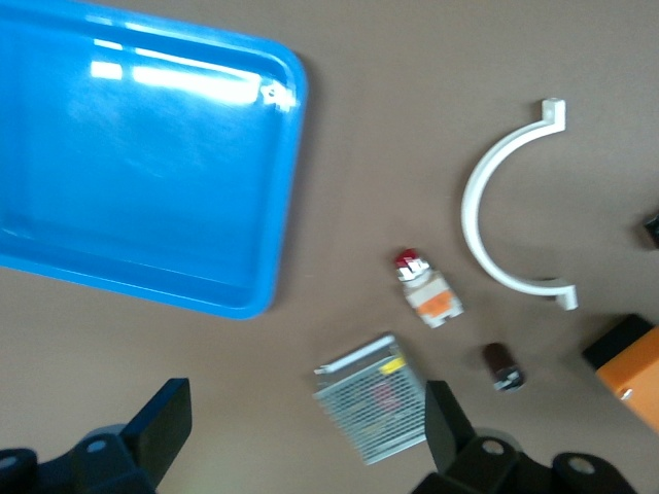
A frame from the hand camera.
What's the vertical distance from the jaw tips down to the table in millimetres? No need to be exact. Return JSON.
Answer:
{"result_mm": 255}
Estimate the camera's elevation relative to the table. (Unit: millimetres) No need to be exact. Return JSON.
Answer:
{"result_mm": 392}
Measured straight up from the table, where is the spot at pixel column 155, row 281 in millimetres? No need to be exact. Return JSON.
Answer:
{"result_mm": 19}
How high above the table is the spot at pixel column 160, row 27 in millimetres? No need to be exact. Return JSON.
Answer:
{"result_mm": 29}
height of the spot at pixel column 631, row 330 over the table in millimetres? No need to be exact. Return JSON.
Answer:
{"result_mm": 15}
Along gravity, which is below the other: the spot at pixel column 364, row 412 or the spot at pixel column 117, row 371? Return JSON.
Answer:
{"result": "spot at pixel column 117, row 371"}
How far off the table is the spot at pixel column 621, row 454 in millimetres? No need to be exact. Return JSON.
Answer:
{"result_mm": 0}
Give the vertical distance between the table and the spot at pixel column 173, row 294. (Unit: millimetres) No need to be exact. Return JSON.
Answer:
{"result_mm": 29}
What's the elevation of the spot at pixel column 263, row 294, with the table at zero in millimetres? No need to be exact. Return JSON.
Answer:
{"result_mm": 31}
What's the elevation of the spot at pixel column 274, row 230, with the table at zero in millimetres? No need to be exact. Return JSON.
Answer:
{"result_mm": 29}
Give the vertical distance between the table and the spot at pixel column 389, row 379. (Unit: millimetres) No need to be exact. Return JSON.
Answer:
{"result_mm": 38}
